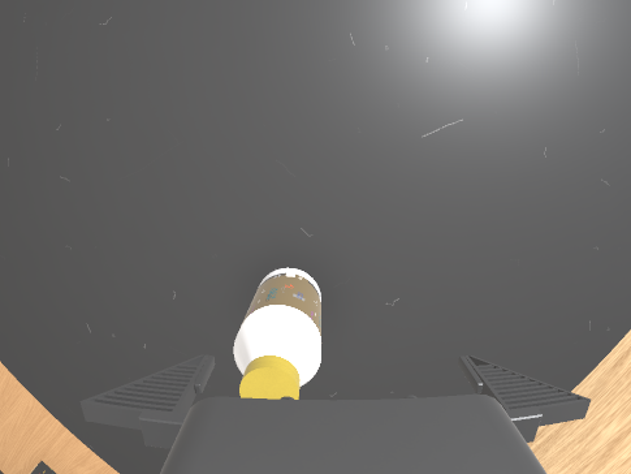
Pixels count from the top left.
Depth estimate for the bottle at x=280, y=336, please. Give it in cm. about 21.8 centimetres
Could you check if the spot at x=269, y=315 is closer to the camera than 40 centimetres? yes
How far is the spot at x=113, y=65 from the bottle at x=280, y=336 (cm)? about 25.8 centimetres
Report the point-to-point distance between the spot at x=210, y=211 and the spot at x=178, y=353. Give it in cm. about 13.2 centimetres
